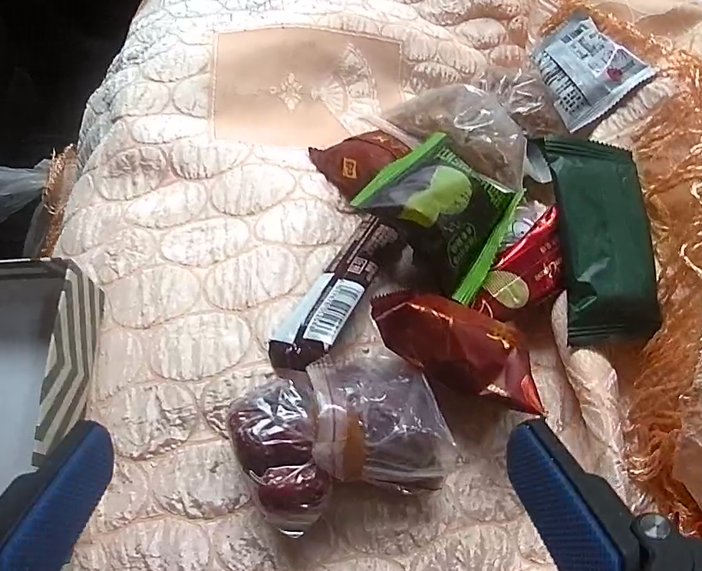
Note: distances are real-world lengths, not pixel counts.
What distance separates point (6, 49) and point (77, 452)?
0.573 m

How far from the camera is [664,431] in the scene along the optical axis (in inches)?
6.61

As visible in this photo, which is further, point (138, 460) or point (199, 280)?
point (199, 280)

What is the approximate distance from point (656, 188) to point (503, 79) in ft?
0.388

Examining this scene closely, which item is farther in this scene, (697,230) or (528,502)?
(697,230)

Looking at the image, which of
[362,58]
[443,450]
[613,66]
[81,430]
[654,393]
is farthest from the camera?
[362,58]

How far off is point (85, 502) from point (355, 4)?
0.358m

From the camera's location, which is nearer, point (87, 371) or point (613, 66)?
point (87, 371)

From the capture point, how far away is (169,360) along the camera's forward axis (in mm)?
182

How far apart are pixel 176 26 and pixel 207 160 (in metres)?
0.162

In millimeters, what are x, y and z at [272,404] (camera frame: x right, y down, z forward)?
(-26, 40, 155)

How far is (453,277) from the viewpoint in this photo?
0.634ft

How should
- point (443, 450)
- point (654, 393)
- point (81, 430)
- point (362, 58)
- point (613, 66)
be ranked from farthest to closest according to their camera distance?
point (362, 58)
point (613, 66)
point (654, 393)
point (443, 450)
point (81, 430)

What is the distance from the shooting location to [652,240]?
0.193 meters

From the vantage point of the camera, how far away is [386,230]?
0.221 m

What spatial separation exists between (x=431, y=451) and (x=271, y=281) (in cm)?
10.0

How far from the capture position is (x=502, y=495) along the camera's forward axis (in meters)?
0.172

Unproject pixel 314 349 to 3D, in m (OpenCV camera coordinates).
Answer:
(-0.013, 0.024, 0.175)

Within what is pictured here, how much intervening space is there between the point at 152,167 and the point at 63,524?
0.682ft

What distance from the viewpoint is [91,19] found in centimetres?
53.9

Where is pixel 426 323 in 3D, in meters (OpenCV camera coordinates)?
(0.027, 0.013, 0.166)

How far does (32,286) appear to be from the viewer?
0.188m

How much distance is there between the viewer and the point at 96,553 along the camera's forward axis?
14.9 centimetres
